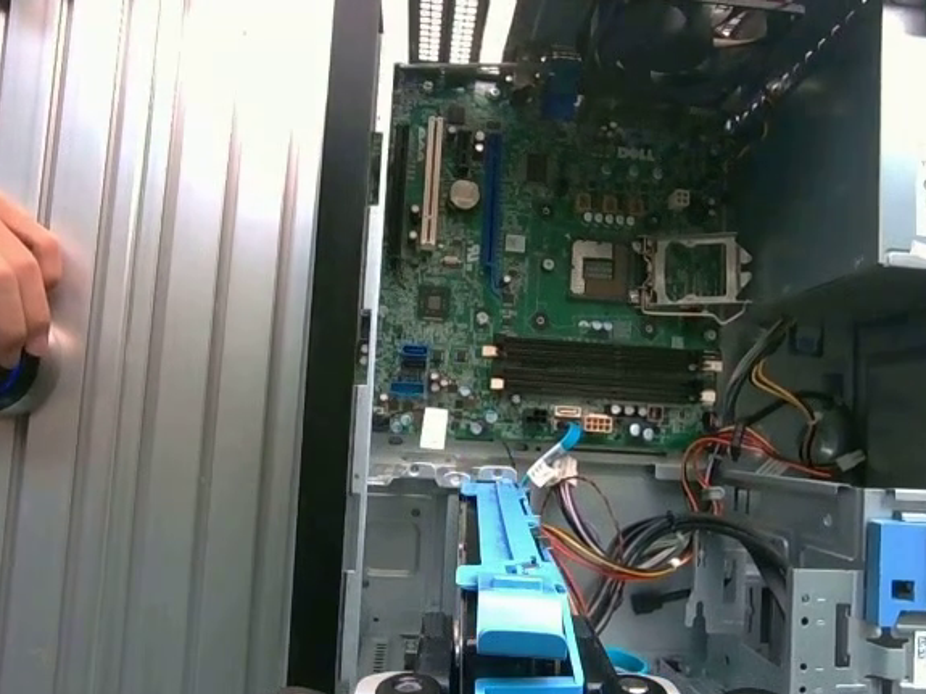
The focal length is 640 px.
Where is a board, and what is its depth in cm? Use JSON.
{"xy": [487, 330], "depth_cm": 42.2}
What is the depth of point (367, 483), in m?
0.272
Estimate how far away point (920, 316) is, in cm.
38.7
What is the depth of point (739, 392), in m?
0.439
